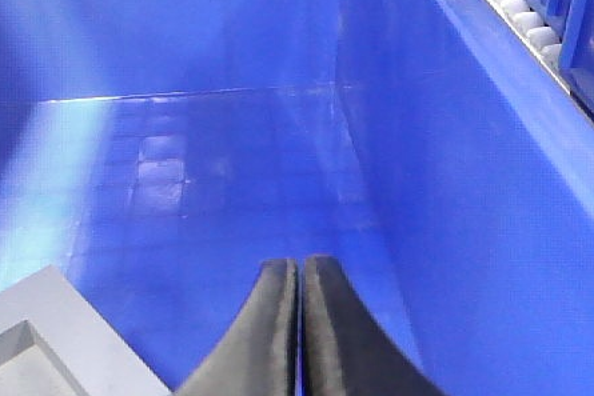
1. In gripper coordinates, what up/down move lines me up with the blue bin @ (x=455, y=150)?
down by 2.6 cm
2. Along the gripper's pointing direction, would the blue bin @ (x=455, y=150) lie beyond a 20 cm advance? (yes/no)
no
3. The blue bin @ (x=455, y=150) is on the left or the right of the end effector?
right
